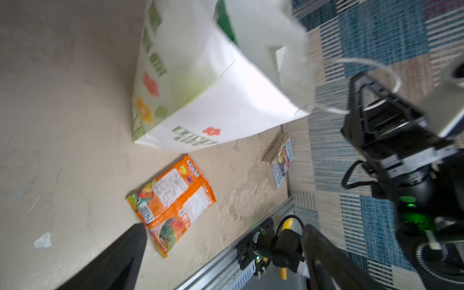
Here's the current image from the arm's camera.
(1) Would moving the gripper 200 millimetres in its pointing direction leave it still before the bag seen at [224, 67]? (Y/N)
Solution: N
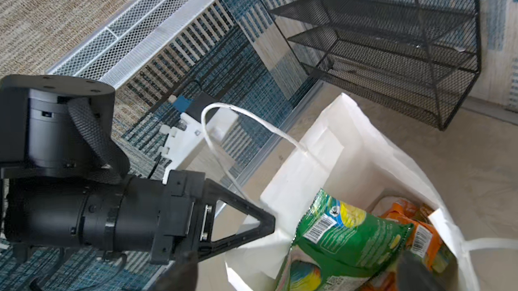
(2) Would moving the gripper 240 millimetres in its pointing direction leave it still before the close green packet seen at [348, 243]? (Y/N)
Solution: N
